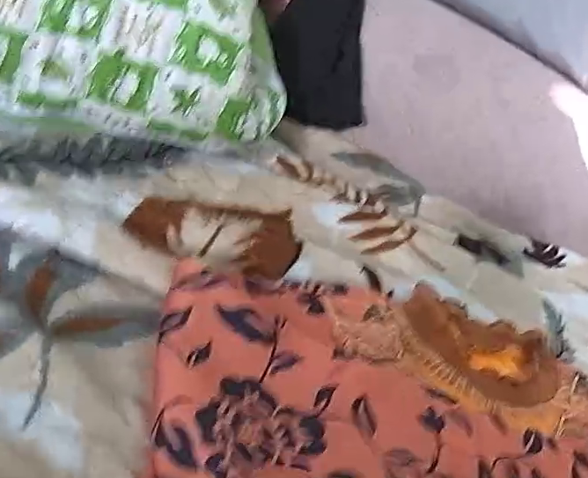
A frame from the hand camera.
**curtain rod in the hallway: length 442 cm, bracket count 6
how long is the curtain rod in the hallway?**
the curtain rod in the hallway is 442 cm long.

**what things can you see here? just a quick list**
leaf-print blanket, orange floral fabric, green and white patterned pillow, black cloth, pale floor

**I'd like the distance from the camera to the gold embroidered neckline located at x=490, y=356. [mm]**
396

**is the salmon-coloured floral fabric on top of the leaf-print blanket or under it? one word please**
on

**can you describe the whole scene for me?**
a blanket with a brown and grey leaf print is spread out, with a salmon-orange floral fabric with gold trim lying on it. a green and white checked, pillow-like item sits at the top left beside something black. a pale pinkish surface shows at the upper right.

